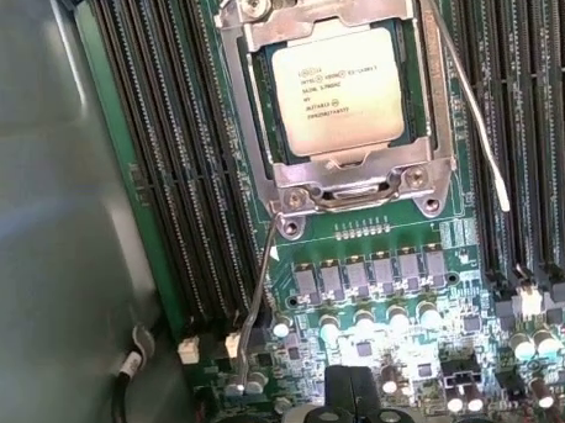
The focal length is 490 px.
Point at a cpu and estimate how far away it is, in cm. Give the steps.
Location: (342, 94)
Edges: (277, 104), (398, 80)
Size in the image = sqrt((398 - 277)^2 + (104 - 80)^2) = 123 px
Actual size ≈ 4.3 cm
Depth = focal length * actual size / size in the image = 490 * 4.3 / 123 = 17.1 cm
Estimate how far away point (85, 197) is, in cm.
17.5
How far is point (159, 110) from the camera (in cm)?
18.3
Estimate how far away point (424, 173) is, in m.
0.18
